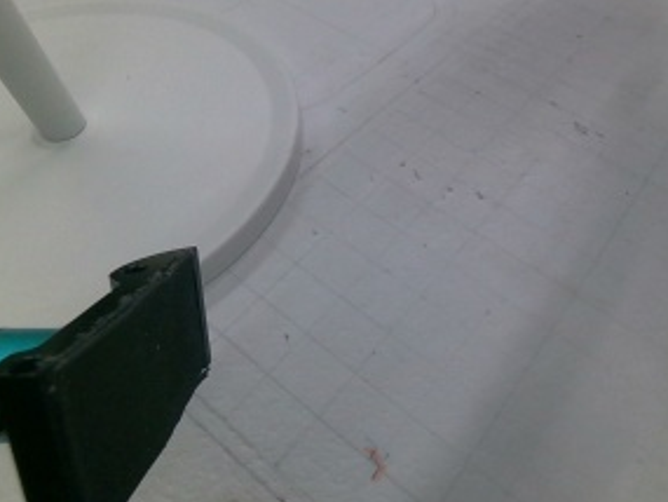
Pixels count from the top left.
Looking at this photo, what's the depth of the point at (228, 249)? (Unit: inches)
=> about 8.0 in
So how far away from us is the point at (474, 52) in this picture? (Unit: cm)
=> about 28.2 cm
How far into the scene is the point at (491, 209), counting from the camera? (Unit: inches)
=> about 8.5 in
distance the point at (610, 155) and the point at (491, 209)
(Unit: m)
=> about 0.073 m
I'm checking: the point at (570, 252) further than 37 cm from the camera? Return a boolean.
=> false
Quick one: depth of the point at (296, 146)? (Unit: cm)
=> about 23.3 cm
